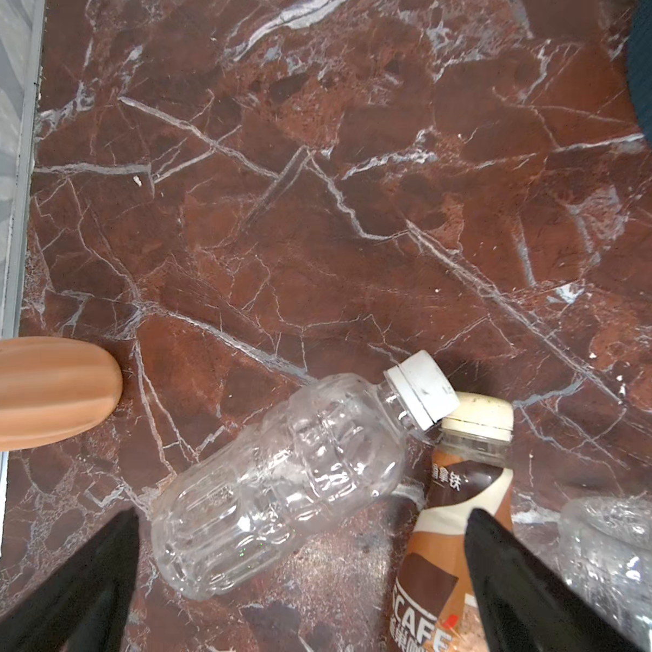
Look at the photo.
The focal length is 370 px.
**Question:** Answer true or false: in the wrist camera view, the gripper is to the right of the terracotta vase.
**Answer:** true

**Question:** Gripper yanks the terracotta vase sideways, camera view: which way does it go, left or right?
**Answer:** right

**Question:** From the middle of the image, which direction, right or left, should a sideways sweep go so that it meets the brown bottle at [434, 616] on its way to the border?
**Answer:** right

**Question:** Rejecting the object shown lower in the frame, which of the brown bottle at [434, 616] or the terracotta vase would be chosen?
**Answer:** the terracotta vase

